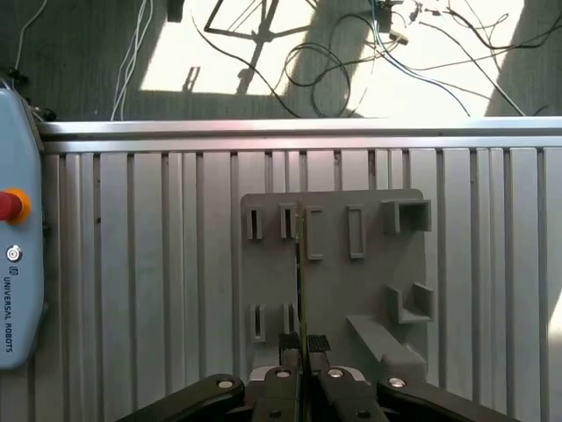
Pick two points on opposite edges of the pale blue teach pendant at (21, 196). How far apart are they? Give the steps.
Real span ≈ 28.3 cm
Endpoints: (21, 98), (21, 365)
Apparent span = 365 − 98 = 267 px
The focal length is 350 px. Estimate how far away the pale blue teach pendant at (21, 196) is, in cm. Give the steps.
Depth = focal length × real span ÷ apparent span = 350 × 28.3 ÷ 267 = 37.1 cm
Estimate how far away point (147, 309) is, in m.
0.395
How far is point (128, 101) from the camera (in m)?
1.236
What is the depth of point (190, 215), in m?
0.397
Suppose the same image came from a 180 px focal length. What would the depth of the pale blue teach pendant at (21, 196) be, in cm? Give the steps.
Depth = focal length × real span ÷ apparent span = 180 × 28.3 ÷ 267 = 19.1 cm
